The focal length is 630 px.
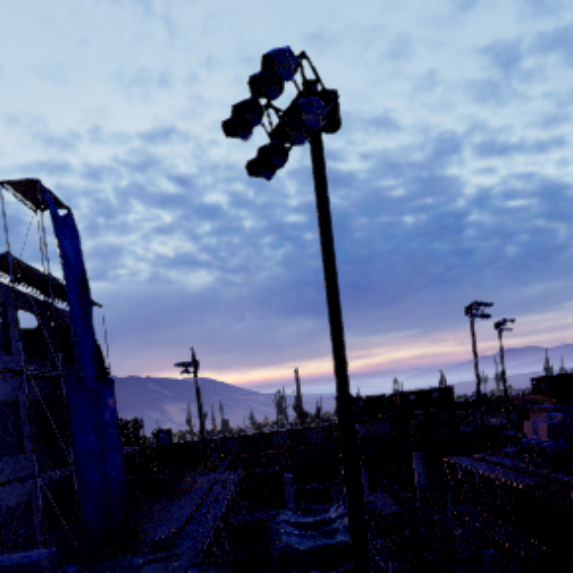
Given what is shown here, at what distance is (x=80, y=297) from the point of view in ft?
97.5

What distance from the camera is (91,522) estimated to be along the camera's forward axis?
26468 millimetres

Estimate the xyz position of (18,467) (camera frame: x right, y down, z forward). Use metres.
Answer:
(-10.55, 7.26, 24.38)

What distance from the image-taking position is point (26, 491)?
2467cm

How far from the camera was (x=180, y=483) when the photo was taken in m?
43.9

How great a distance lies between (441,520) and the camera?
39.5 metres

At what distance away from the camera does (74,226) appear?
3148 centimetres

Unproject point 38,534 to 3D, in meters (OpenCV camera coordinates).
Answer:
(-10.26, 10.33, 24.95)

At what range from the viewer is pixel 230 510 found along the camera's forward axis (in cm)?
5534

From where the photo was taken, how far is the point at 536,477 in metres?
34.3

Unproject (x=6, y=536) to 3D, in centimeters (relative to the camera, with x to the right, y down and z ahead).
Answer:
(-1425, 1283, 3079)

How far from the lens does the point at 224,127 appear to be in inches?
517
